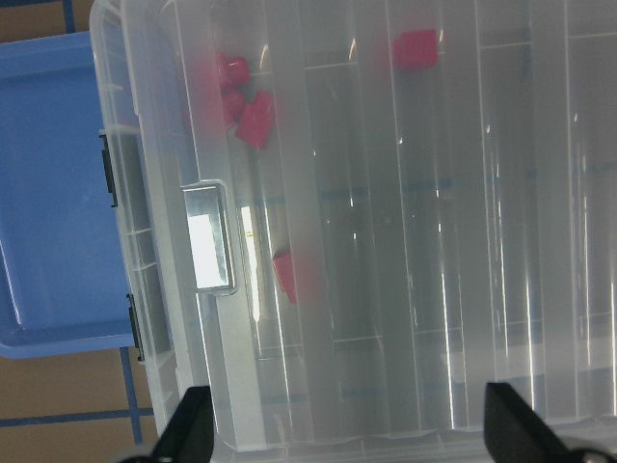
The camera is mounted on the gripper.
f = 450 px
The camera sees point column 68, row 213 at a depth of 507 mm.
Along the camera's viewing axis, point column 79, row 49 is 466 mm out.
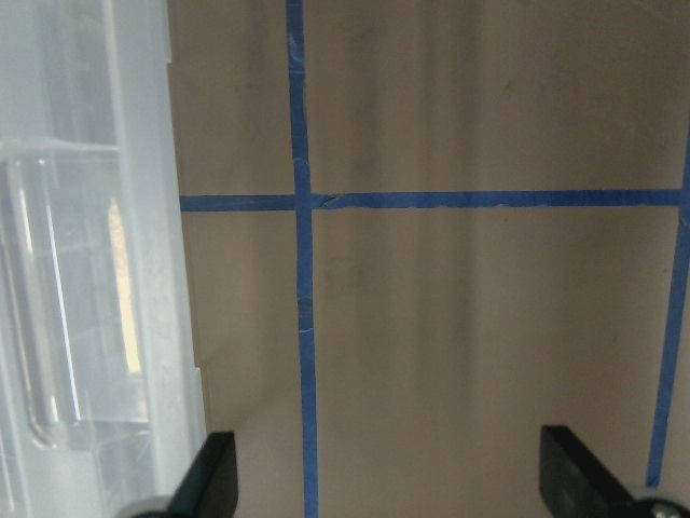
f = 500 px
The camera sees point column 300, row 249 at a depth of 321 mm.
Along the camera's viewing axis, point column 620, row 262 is 317 mm out.
